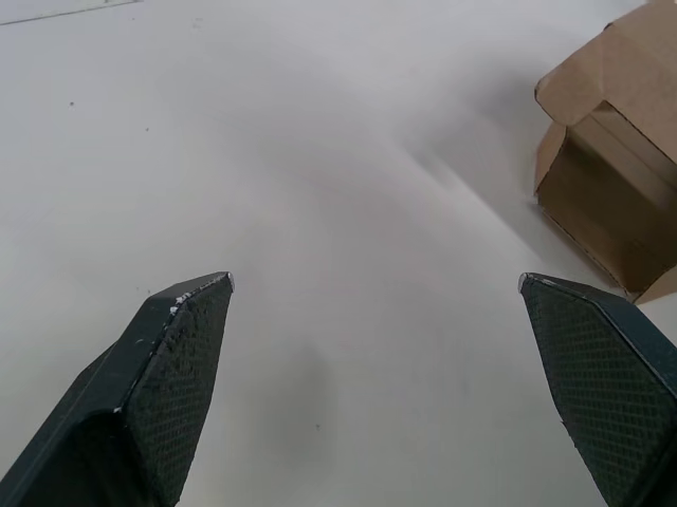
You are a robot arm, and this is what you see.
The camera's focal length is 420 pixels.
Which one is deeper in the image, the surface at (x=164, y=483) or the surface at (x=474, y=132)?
the surface at (x=474, y=132)
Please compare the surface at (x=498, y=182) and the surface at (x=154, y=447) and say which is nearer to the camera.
the surface at (x=154, y=447)
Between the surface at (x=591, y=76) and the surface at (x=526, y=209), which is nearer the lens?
the surface at (x=591, y=76)
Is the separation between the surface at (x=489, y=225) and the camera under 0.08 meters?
no
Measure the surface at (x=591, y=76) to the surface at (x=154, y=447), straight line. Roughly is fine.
0.17 meters
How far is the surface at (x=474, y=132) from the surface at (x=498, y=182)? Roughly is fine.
0.03 meters
